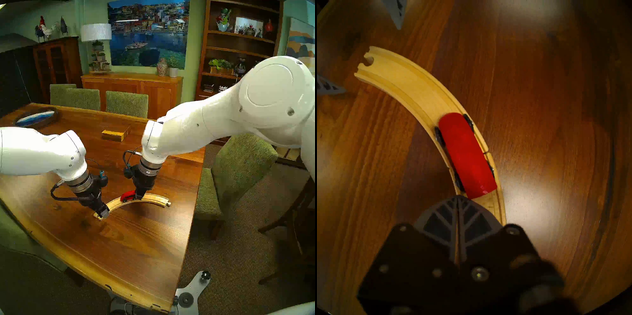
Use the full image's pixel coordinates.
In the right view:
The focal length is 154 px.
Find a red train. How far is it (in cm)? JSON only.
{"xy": [465, 154], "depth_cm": 11.6}
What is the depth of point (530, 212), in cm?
14.2
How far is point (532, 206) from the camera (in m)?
0.143
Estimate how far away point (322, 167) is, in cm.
15.3
